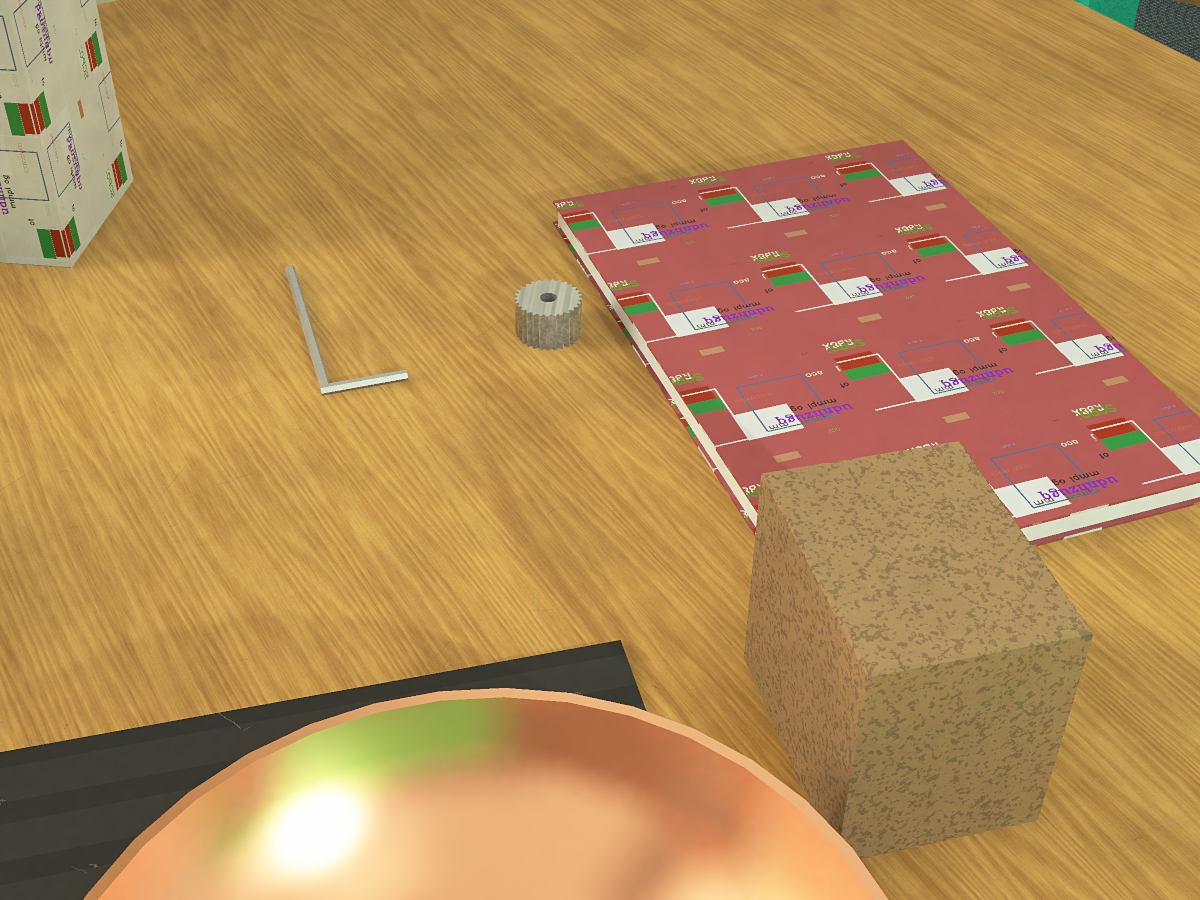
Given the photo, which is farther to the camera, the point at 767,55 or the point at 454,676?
the point at 767,55

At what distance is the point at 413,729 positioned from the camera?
0.373 meters

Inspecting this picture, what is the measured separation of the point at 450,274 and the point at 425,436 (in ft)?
0.335

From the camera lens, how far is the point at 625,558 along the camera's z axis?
0.481 meters

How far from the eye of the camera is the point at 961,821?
15.53 inches

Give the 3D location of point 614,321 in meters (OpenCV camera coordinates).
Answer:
(0.005, -0.049, 0.582)

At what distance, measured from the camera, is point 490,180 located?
66.5 centimetres

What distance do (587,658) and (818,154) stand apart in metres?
0.303

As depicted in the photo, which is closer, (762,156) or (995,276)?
(995,276)

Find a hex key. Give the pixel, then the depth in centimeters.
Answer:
(317, 354), 55.9 centimeters

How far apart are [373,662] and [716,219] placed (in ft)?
0.847

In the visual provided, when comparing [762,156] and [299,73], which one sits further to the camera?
[299,73]

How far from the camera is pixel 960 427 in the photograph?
0.516 meters

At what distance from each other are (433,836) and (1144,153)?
47.9 cm

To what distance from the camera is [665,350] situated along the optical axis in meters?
0.549

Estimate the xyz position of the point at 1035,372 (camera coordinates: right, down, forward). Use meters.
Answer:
(0.153, -0.027, 0.540)

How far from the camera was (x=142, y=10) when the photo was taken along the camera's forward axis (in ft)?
2.627

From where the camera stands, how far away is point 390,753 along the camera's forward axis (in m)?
0.373
